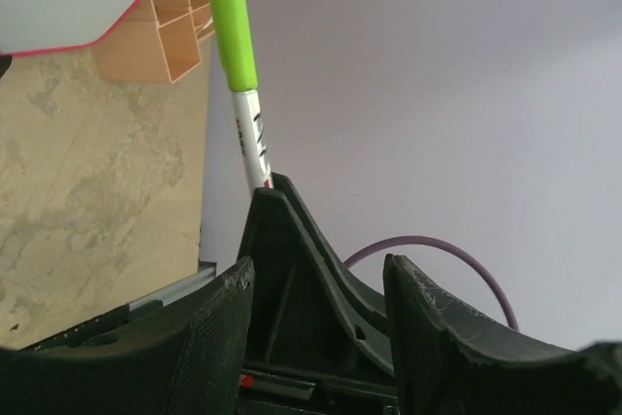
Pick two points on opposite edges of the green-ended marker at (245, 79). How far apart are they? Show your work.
Actual size: about 1.1 cm
Edges: (227, 83), (257, 78)
Apparent size = sqrt((257 - 227)^2 + (83 - 78)^2) = 30 px
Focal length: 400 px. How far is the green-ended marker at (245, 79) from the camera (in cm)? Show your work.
Distance = focal length * actual size / apparent size = 400 * 1.1 / 30 = 14.7 cm
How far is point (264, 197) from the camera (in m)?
0.16
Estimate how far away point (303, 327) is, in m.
0.18
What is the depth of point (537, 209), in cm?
72.7
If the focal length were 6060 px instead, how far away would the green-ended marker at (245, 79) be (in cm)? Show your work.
Distance = focal length * actual size / apparent size = 6060 * 1.1 / 30 = 222.2 cm
